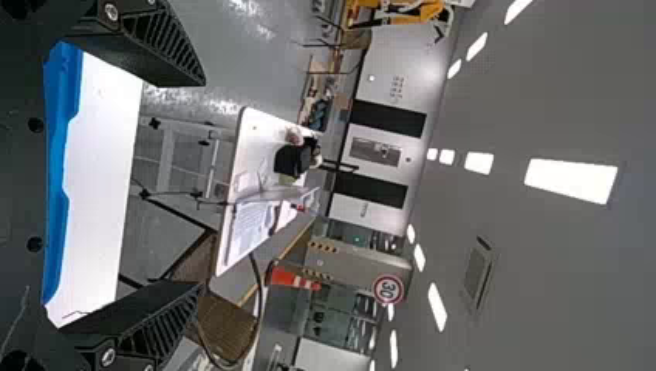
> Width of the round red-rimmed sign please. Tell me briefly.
Roughly 0.4 m.
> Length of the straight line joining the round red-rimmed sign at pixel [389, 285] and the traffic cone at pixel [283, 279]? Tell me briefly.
Close to 1.6 m.
